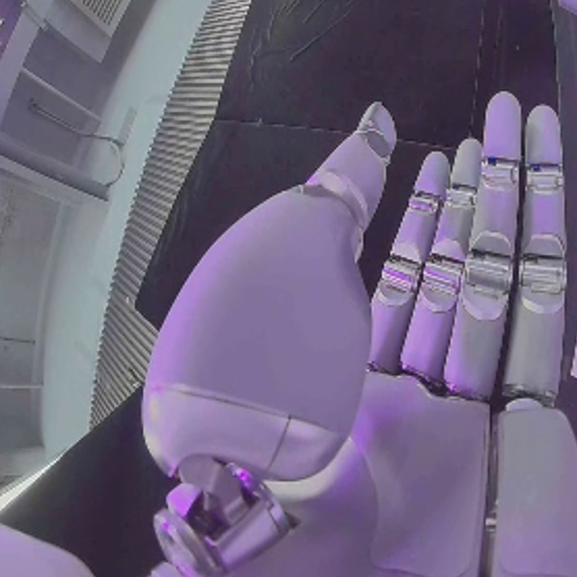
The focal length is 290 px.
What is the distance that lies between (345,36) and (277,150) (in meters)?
0.401

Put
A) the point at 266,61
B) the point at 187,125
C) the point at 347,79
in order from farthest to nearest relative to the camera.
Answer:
the point at 187,125 > the point at 266,61 > the point at 347,79

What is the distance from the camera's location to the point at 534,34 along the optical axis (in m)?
0.407

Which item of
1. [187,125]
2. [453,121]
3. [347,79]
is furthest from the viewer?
[187,125]

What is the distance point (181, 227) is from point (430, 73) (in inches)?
40.78

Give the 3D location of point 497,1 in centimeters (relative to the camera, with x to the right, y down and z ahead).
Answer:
(59.0, -64.8, 46.2)

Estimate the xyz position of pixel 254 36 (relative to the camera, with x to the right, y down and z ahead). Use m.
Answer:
(-0.185, -0.858, 1.006)

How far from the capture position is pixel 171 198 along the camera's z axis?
3.997 ft

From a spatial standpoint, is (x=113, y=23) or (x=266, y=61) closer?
(x=266, y=61)

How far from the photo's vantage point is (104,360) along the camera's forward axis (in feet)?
4.854

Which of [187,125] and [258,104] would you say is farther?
[187,125]

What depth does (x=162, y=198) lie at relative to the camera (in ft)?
4.123

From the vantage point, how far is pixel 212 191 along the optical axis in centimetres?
105.2

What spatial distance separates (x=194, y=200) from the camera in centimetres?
111.5

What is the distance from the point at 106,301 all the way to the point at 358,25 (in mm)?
1665

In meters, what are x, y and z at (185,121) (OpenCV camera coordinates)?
(-0.524, -0.620, 1.224)

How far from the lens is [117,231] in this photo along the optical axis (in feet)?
4.722

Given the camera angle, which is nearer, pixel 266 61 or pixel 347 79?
pixel 347 79

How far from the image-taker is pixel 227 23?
1137 mm

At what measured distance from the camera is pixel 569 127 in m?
0.185

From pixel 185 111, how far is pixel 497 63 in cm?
133.0

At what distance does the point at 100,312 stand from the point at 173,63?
121.5 centimetres

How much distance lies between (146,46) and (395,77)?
160.4cm
